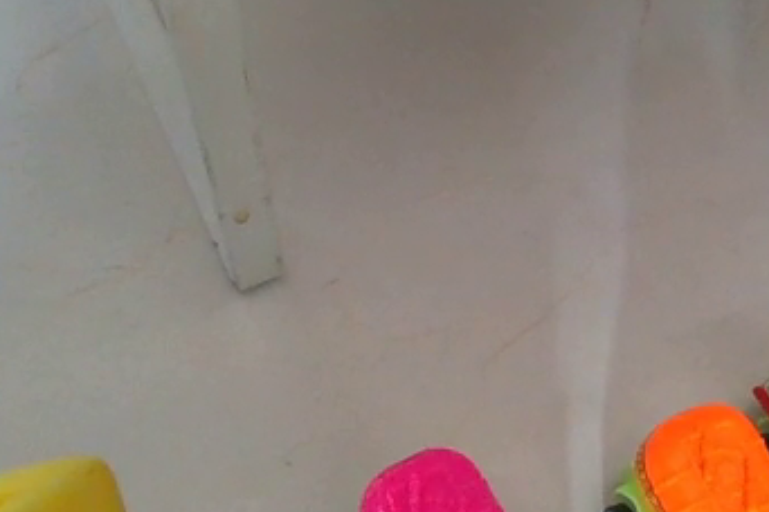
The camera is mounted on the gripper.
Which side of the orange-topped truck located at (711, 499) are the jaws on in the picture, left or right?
left
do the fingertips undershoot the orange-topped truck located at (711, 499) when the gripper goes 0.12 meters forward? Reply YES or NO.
NO
